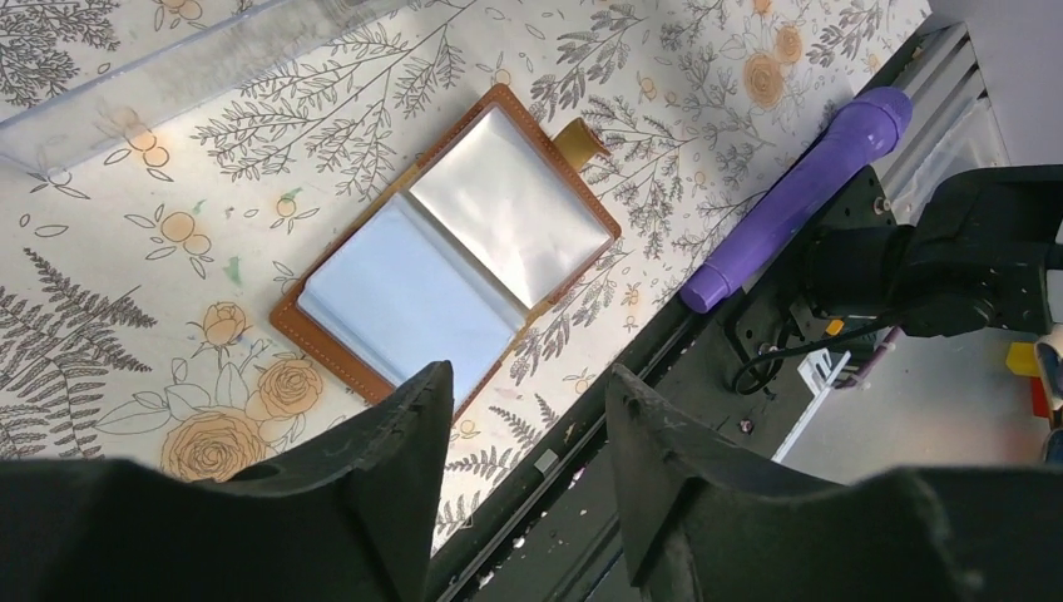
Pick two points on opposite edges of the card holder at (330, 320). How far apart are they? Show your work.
Physical size ≈ 17.4 cm
Opposite edges: (346, 383), (580, 121)
Size in the image = √((580 − 346)² + (383 − 121)²) = 351 px
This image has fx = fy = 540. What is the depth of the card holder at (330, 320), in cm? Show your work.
Distance from the camera = focal length × physical size / size in the image = 540 × 17.4 / 351 = 26.8 cm
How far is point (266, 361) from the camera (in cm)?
24.1
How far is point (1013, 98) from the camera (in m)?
0.516
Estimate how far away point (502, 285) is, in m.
0.286
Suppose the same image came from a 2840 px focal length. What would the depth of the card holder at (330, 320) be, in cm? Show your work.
Distance from the camera = focal length × physical size / size in the image = 2840 × 17.4 / 351 = 140.8 cm
